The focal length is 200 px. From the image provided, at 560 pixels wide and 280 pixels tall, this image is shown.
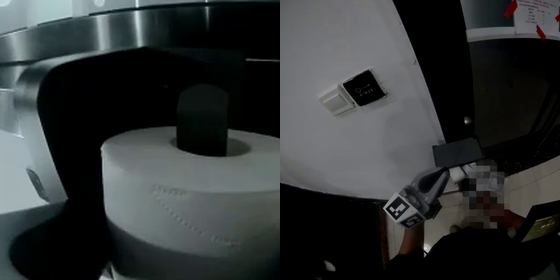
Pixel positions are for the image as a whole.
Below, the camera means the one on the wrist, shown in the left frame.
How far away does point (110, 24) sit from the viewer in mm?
387

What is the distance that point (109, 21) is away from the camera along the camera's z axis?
38.6cm

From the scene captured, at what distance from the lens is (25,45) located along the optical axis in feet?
1.818

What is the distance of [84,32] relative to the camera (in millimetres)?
428

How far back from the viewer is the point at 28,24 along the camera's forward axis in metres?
0.530

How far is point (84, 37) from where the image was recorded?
0.435 meters

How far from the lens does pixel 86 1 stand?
40.1cm

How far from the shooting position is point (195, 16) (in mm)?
296
